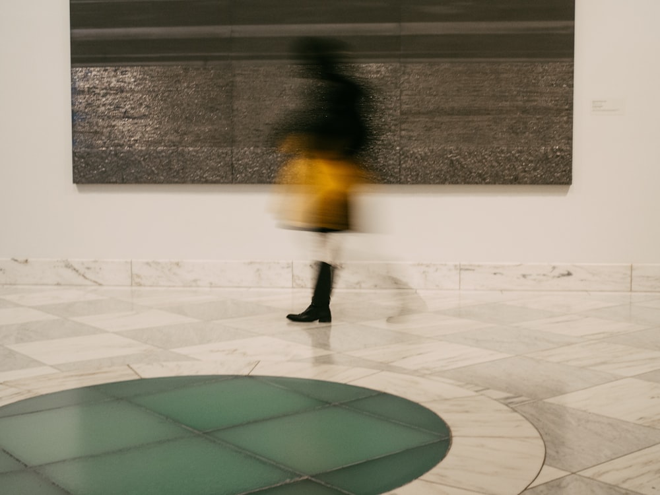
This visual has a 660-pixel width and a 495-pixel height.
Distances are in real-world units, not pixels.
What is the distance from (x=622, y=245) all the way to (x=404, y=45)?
8.65 ft

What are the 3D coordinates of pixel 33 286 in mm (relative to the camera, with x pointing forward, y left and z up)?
(7582, 2759, -360)

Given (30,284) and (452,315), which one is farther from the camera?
(30,284)

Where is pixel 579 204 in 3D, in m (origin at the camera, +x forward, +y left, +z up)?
(7.23, -2.22, 0.38)

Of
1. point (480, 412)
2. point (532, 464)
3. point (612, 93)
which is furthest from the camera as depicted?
point (612, 93)

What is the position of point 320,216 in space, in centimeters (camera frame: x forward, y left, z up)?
(535, 6, 21)

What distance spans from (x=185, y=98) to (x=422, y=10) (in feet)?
7.48

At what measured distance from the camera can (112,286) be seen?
7.50 m

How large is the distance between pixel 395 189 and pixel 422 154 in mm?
394

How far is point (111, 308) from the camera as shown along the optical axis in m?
6.28

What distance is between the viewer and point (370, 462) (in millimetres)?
2777

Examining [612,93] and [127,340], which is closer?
[127,340]

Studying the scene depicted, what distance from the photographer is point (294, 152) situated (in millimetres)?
5438

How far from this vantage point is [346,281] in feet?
24.0

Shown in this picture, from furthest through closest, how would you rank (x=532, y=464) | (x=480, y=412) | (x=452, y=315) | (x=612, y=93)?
(x=612, y=93), (x=452, y=315), (x=480, y=412), (x=532, y=464)

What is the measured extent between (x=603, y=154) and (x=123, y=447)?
5.54 m

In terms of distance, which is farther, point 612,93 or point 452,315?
point 612,93

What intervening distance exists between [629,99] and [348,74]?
8.13 feet

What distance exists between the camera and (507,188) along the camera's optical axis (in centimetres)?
727

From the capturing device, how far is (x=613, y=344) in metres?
4.88

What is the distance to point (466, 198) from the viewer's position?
7.29 m

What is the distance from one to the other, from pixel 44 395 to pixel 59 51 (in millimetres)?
4817

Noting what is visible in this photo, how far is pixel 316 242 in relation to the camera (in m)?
5.50
